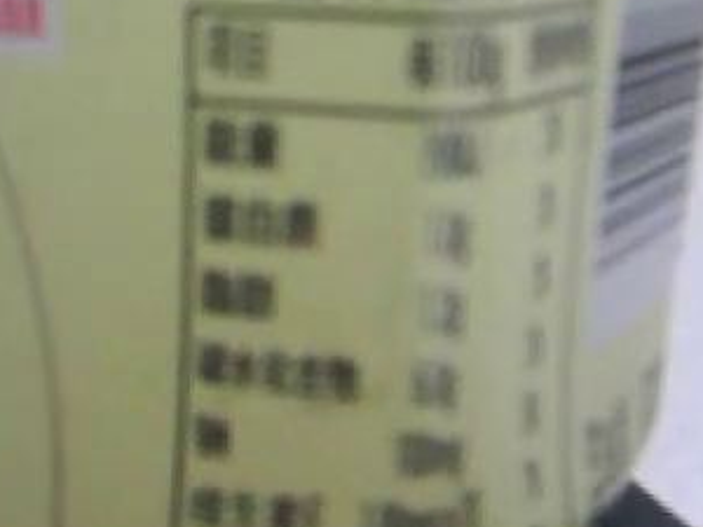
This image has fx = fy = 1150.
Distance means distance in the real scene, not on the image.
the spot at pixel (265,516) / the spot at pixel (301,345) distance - 0.4 in
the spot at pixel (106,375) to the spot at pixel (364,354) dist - 0.6 in
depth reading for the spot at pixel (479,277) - 2.5 in
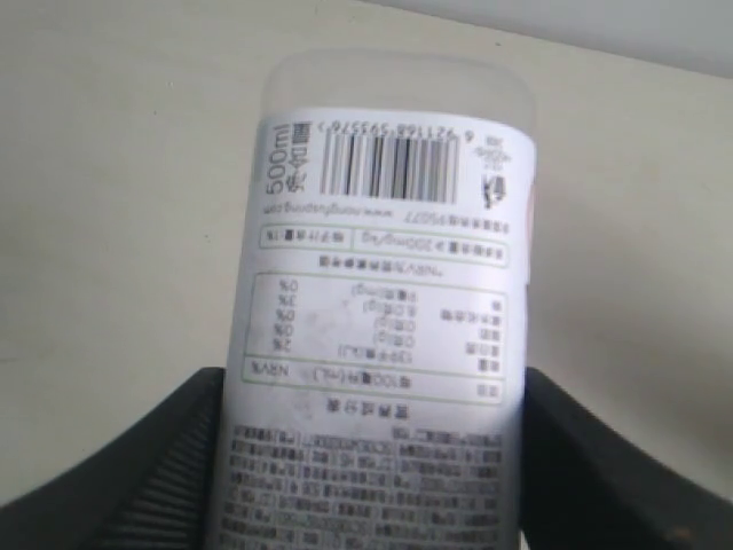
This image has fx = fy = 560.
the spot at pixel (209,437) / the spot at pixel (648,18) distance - 15.9 in
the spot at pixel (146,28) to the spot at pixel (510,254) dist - 19.1 in
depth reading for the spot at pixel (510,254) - 4.0 in
